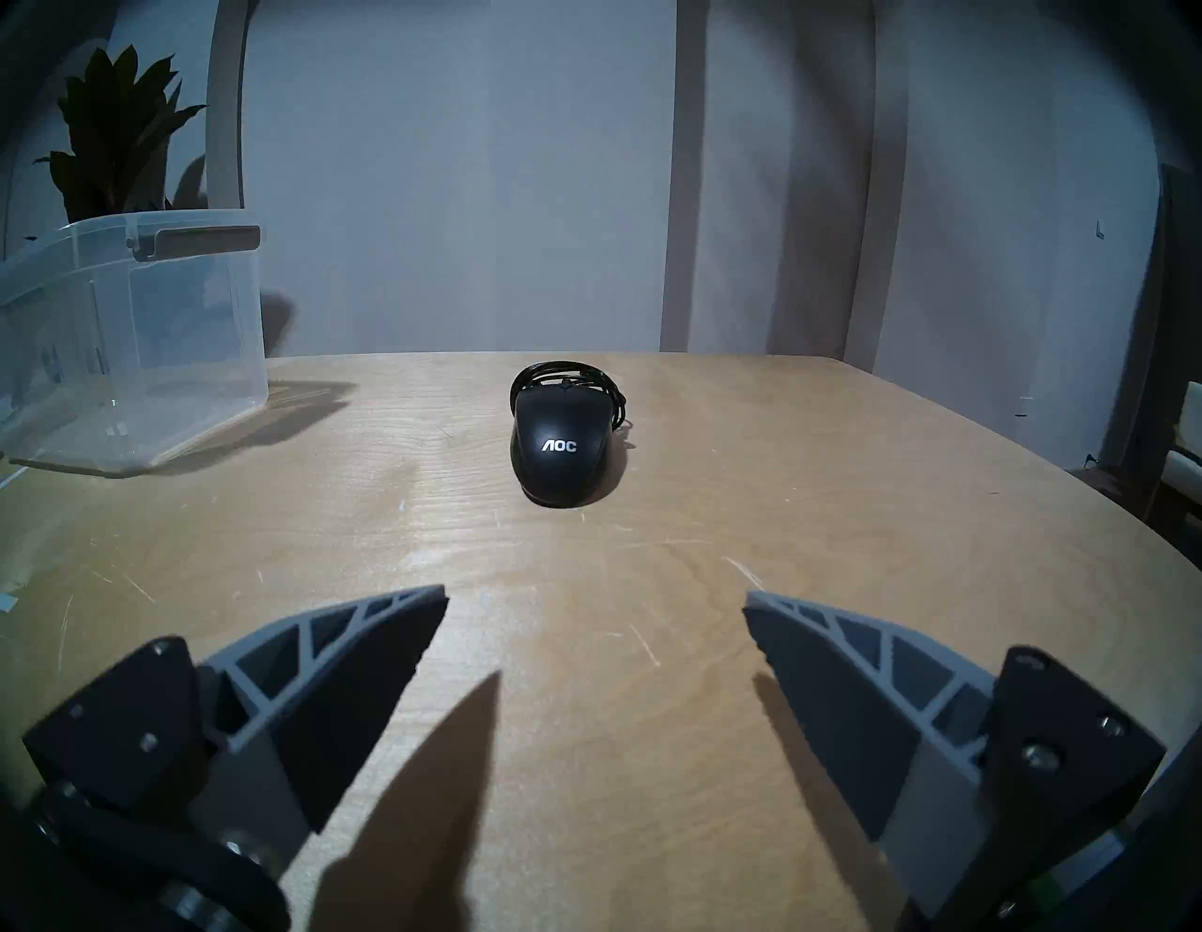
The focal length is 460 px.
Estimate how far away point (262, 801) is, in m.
0.054
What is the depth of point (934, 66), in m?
1.123
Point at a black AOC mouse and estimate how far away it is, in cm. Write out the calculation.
Pixel: (569, 406)
Edge pixels: (512, 434), (611, 434)
Size in pixels = 611 − 512 = 99 px
True size ≈ 5.3 cm
Distance = focal length × true size / size in pixels = 460 × 5.3 / 99 = 24.6 cm
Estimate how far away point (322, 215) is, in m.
1.267
